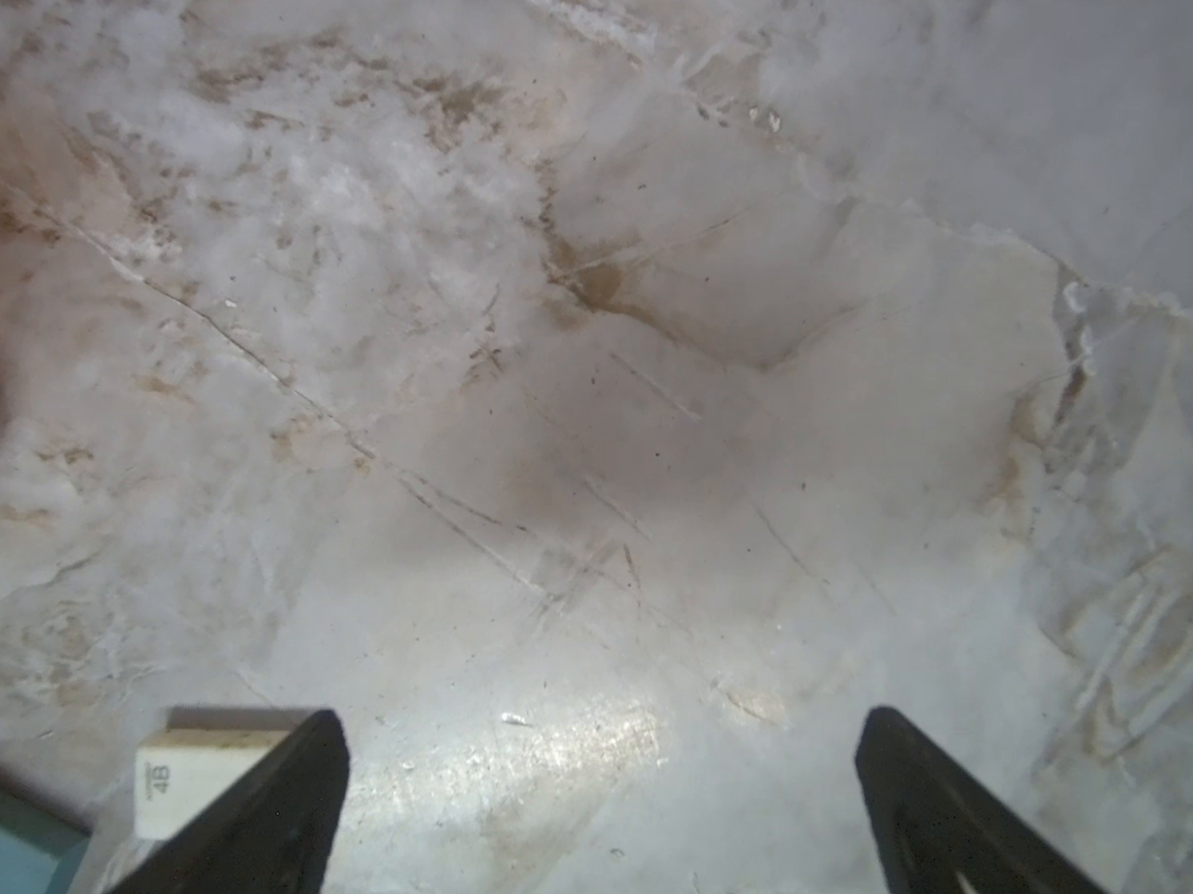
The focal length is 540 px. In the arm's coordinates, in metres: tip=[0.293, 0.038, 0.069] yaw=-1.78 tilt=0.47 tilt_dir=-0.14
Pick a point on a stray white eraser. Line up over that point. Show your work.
Stray white eraser: pixel (188, 765)
Going straight down, the gripper lands at: (617, 627)
Gap right in the image ≈ -0.115 m
Gap up in the image ≈ -0.034 m
Image right, in the arm's axes = (cos(yaw), sin(yaw)) = (cos(-1.78), sin(-1.78)) = (-0.208, -0.978)
Image up, in the arm's axes = (-sin(yaw), cos(yaw)) = (0.978, -0.208)
Move = gap right × image right + gap up × image up = -0.115 × (-0.208, -0.978) + (-0.034) × (0.978, -0.208) = (-0.009, 0.120) m
New position = tip + move = (0.293, 0.038) + (-0.009, 0.120) = (0.284, 0.158) m
Length of the move = √((-0.009)² + 0.120²) = 0.120 m
Lined up before the move (within 0.02 m)? 0.120 ≥ 0.02, so no
